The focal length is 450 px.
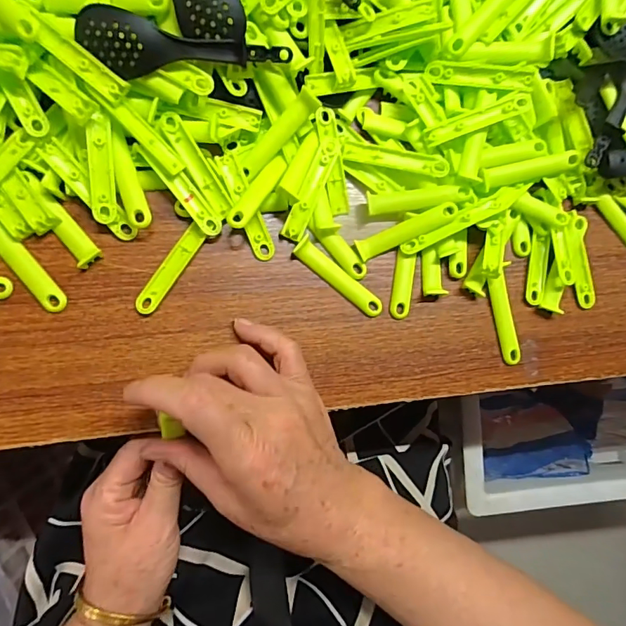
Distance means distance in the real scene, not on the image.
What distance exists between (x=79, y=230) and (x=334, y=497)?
0.779 feet

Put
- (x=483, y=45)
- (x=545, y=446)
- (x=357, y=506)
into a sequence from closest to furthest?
(x=357, y=506), (x=483, y=45), (x=545, y=446)

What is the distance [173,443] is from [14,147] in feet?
0.700

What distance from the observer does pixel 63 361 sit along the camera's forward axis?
292 mm

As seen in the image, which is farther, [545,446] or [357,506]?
[545,446]

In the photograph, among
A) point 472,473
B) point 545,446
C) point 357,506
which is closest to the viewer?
point 357,506

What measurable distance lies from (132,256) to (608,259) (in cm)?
36.2

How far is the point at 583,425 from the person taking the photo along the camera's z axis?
0.670 metres

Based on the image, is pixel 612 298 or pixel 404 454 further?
pixel 404 454

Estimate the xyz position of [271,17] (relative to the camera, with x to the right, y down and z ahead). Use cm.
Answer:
(-2.7, -19.1, 28.4)

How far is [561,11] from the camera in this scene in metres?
0.317

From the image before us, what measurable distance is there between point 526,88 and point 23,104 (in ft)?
1.097

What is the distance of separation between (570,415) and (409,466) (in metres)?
0.397

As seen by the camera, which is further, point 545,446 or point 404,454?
point 545,446

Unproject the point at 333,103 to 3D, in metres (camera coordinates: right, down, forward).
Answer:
(0.015, -0.153, 0.323)

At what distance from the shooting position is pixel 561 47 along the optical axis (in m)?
0.321

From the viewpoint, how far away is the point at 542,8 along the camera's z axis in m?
0.317

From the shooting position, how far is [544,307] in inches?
13.25

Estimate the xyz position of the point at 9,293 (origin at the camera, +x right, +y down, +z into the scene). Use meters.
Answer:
(-0.193, -0.013, 0.289)

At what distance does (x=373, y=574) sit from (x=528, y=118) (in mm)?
331

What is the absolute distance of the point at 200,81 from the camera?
0.281 metres

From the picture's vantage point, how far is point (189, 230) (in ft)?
1.006

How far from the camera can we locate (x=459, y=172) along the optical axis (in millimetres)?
315
